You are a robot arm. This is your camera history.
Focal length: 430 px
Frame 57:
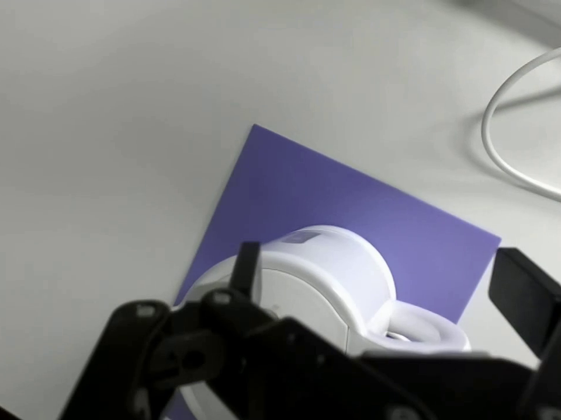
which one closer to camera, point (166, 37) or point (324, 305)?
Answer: point (324, 305)
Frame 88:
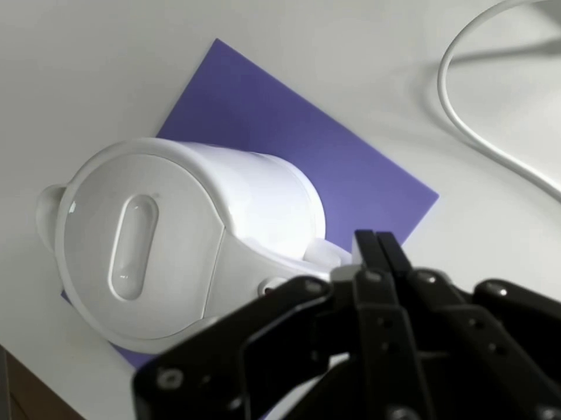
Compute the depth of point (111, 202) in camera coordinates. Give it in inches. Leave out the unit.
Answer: 9.6
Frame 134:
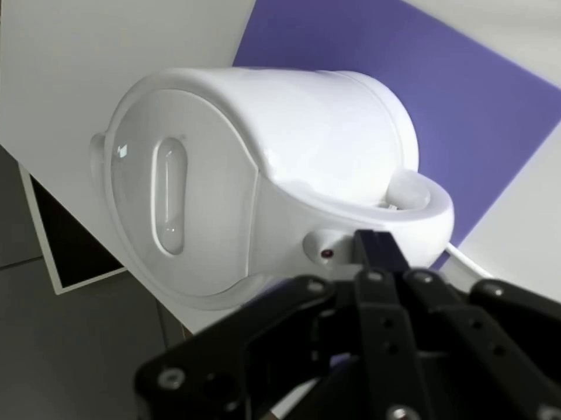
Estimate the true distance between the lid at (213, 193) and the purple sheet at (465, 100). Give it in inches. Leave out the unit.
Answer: 7.8
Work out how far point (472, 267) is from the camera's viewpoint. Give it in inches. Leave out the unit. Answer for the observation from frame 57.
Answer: 15.0
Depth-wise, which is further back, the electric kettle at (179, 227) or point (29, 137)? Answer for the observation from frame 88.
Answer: point (29, 137)
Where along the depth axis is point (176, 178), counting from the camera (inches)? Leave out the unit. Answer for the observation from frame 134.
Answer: 8.6
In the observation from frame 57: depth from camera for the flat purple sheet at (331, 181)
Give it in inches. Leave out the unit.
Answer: 16.5
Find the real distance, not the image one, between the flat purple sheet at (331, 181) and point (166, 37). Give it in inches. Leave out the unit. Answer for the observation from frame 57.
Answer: 9.6
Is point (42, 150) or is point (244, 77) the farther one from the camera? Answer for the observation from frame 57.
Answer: point (42, 150)
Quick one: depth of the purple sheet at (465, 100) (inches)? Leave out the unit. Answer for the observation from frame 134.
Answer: 11.7
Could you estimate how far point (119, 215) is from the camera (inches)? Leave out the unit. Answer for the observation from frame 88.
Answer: 9.6
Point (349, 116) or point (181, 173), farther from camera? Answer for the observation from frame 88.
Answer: point (349, 116)
